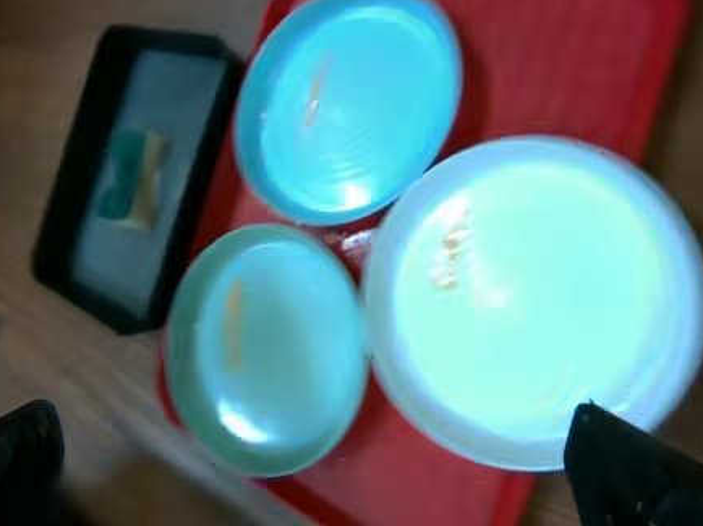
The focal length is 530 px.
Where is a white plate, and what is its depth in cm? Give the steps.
Position in the image: (536, 279)
Edge pixels: (376, 369), (690, 231)
Size in pixels = √((690 − 376)² + (369 − 231)²) = 343 px
Physical size ≈ 19.3 cm
Distance = focal length × physical size ÷ size in pixels = 530 × 19.3 ÷ 343 = 29.8 cm
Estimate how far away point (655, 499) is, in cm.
7.1
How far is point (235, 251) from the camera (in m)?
0.432
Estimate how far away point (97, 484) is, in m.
0.486
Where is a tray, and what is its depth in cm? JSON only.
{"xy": [569, 16], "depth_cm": 33.2}
